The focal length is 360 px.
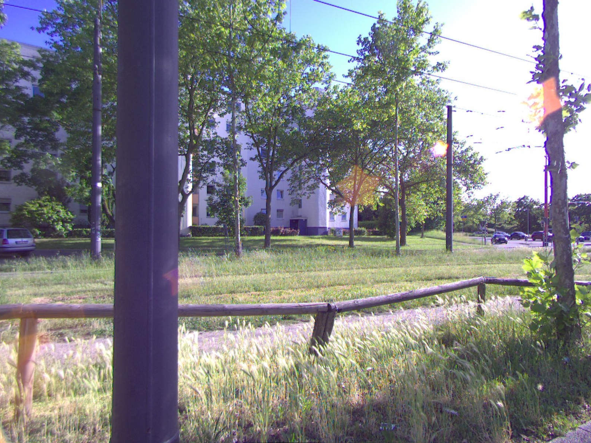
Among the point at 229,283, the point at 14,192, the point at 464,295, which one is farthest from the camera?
the point at 14,192

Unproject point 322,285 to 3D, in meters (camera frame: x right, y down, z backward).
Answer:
(0.62, 1.44, -8.47)

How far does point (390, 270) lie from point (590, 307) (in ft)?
19.6

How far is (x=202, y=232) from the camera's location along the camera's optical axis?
40930 millimetres

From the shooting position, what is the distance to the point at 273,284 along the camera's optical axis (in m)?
8.52

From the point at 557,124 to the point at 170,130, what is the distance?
4.53 metres

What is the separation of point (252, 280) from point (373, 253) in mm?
8000

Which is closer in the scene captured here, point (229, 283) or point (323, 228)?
point (229, 283)

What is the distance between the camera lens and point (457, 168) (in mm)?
31190

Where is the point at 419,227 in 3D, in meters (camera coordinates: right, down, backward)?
(18.84, 0.88, -55.33)

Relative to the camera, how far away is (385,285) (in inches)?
339

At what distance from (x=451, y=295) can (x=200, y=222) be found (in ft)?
126

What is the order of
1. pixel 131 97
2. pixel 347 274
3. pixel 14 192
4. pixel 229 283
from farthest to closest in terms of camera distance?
1. pixel 14 192
2. pixel 347 274
3. pixel 229 283
4. pixel 131 97

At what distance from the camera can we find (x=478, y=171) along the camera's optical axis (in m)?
32.6

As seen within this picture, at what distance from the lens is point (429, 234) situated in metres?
59.6

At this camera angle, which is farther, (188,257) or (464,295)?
(188,257)

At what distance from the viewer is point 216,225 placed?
4185cm

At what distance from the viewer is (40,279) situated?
8.97 m

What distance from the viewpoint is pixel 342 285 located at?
27.9 ft

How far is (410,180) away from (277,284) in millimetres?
32139

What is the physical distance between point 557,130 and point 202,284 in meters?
6.80

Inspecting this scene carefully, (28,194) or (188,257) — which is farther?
(28,194)

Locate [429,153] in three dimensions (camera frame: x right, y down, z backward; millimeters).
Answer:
(11557, -5694, -31682)
